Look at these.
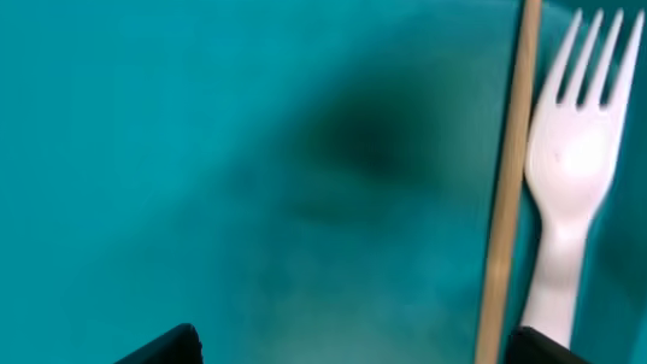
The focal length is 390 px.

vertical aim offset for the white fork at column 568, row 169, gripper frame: up 0.03 metres
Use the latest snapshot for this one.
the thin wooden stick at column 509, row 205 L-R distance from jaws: right 0.05 metres
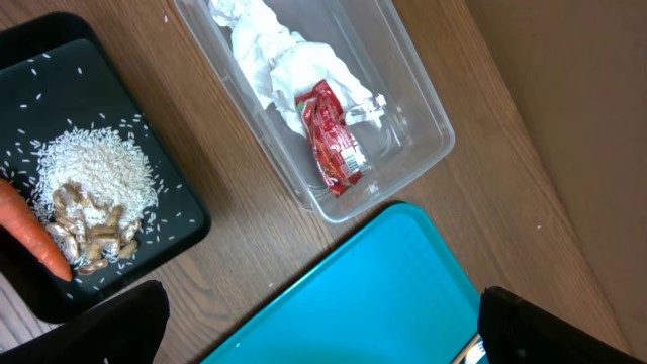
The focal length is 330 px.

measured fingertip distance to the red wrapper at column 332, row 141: 0.31 metres
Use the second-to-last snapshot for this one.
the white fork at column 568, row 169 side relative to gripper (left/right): right
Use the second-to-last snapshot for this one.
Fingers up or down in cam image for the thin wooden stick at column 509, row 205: up
